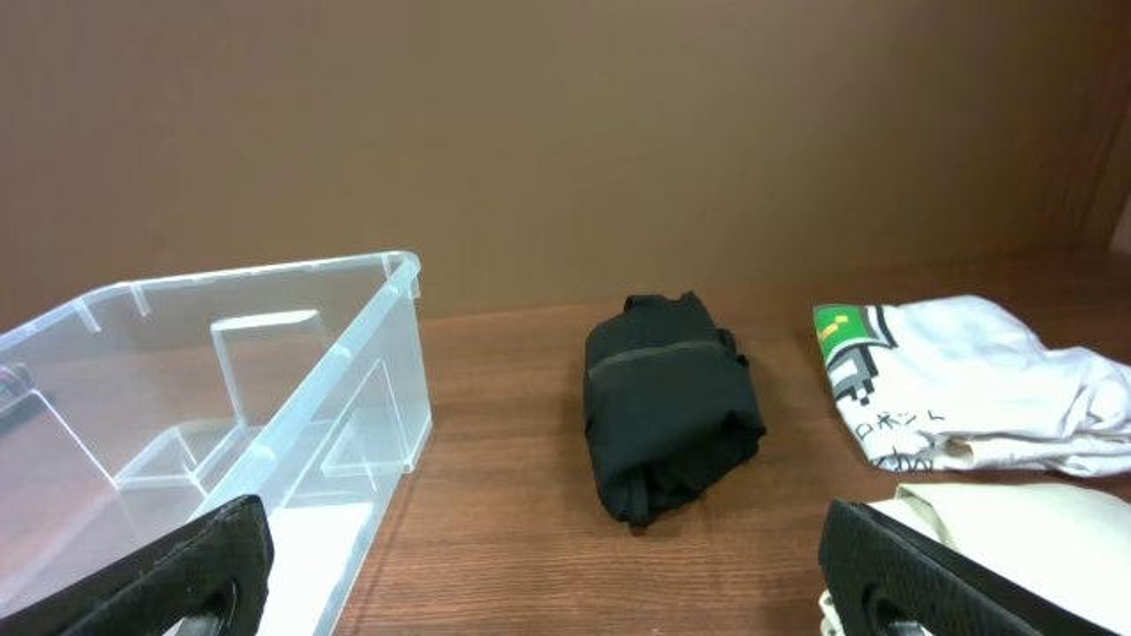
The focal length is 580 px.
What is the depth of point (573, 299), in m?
0.638
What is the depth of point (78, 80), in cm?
54.0
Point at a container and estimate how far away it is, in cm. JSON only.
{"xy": [230, 386], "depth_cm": 46.8}
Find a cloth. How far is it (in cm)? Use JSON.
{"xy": [674, 421], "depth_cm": 32.0}
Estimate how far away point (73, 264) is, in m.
0.633
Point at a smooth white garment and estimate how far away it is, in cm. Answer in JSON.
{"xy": [1043, 530], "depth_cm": 22.5}
